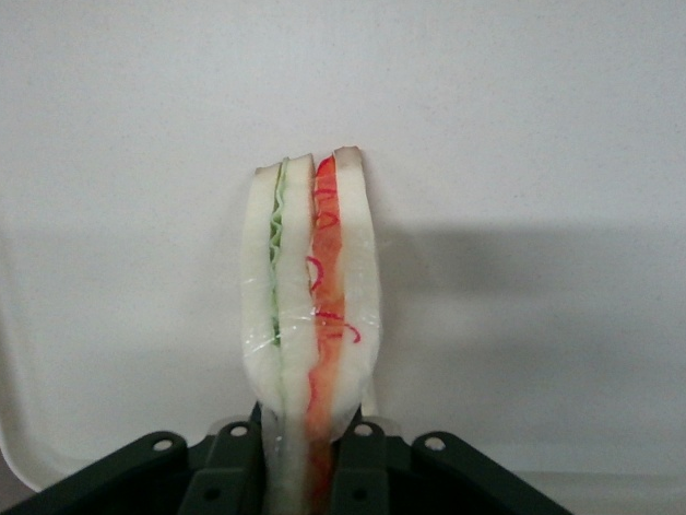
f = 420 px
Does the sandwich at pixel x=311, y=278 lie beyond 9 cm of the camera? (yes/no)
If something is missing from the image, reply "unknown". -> Yes
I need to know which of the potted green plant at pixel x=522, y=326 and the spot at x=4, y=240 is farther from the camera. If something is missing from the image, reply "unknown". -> unknown
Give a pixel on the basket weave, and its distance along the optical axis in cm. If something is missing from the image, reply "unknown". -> unknown
